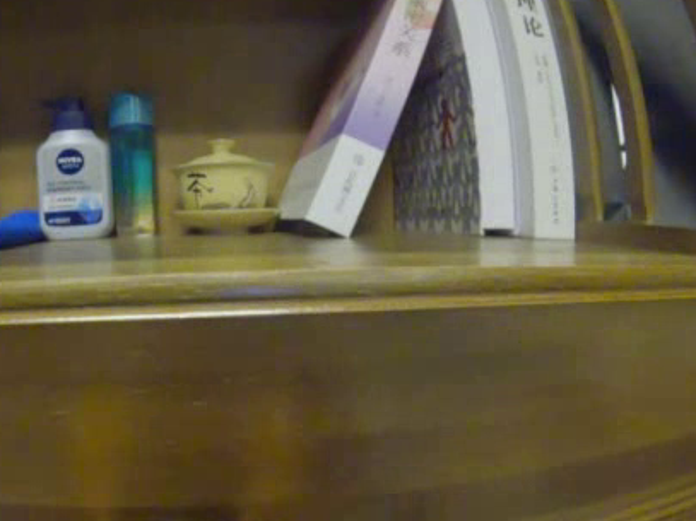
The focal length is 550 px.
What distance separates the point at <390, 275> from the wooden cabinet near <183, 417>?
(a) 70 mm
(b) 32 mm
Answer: a
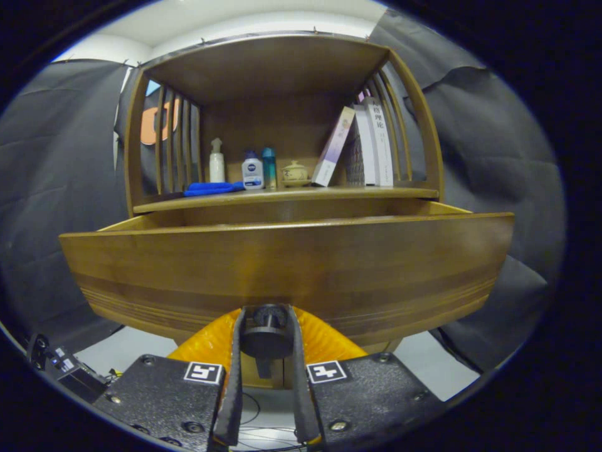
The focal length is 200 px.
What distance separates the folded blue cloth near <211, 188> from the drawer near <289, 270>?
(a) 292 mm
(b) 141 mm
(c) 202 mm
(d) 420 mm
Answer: d
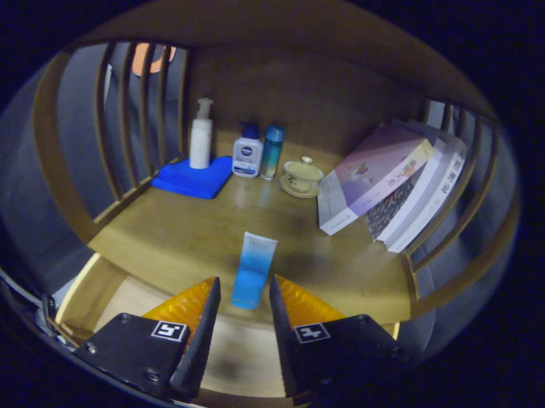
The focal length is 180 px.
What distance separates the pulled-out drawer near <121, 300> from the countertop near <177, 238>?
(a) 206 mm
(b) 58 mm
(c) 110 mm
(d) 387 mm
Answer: a
